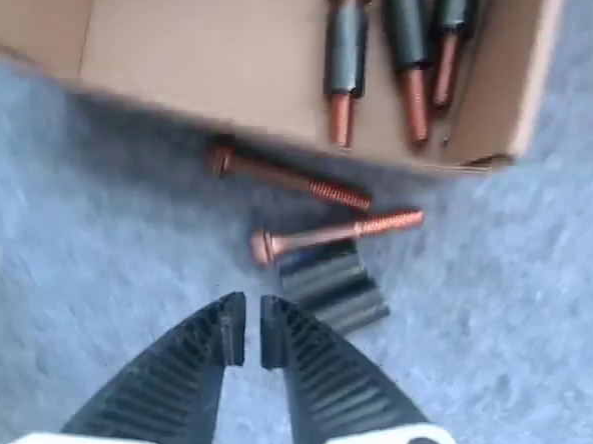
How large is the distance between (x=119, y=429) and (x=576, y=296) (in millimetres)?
188

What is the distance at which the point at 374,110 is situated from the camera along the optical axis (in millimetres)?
200

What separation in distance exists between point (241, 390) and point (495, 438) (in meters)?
0.12

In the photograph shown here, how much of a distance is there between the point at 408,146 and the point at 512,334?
0.10 metres

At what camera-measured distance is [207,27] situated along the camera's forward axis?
214mm

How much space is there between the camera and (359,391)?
3.54 inches

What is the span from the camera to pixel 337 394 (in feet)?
0.29

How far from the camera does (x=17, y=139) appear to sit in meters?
0.23

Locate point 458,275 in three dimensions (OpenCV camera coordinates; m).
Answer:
(0.073, 0.024, 0.202)

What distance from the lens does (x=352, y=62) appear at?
0.19m

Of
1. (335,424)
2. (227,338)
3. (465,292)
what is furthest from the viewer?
(465,292)

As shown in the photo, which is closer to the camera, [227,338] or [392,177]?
[227,338]

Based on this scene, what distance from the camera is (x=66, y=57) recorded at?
0.677ft

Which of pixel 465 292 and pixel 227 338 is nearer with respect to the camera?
pixel 227 338

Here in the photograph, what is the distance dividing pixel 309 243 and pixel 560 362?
121mm

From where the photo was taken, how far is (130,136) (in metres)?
0.22

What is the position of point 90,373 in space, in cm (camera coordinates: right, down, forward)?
(-9.9, 7.3, 22.0)
